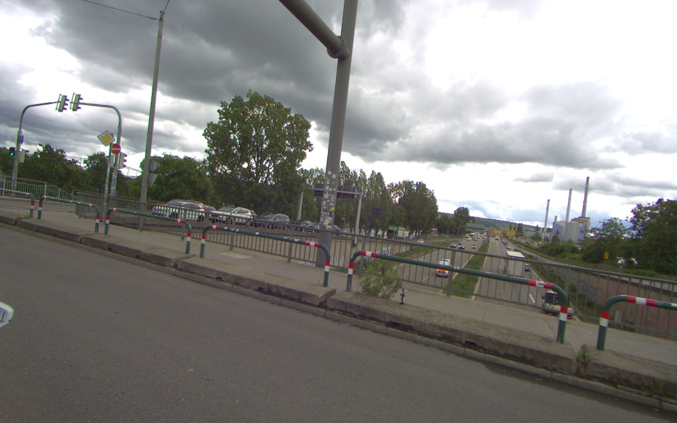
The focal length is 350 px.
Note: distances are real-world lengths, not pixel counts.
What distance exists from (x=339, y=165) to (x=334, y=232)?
1.76 metres

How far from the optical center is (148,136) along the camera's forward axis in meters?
20.3

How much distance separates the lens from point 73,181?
31.1m

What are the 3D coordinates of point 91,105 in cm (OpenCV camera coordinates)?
(-1431, -638, 2001)

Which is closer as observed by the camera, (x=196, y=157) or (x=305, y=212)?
(x=196, y=157)

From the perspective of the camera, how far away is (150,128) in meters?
20.3

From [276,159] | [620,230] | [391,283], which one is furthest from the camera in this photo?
[620,230]

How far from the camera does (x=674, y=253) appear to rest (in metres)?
49.9

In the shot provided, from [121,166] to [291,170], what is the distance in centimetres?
3404

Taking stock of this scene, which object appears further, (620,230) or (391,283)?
(620,230)

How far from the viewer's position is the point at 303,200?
66.2 metres

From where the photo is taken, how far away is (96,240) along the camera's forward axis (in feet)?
27.3

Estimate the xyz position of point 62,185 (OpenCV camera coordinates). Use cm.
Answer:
(-2483, -301, 3113)

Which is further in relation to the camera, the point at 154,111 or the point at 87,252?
the point at 154,111

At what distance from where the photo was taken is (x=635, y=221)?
2497 inches

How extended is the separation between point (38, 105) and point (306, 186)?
153ft

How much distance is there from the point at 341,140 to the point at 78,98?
805 inches

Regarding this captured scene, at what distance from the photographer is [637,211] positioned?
2525 inches

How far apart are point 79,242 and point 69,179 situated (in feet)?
98.5

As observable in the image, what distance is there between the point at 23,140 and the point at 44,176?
25.1 feet

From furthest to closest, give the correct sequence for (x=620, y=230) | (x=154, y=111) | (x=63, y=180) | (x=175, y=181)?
(x=620, y=230) → (x=175, y=181) → (x=63, y=180) → (x=154, y=111)

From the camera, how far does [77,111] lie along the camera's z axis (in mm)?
21017

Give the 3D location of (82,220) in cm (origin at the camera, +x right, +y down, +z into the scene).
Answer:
(-1008, -1, 1362)
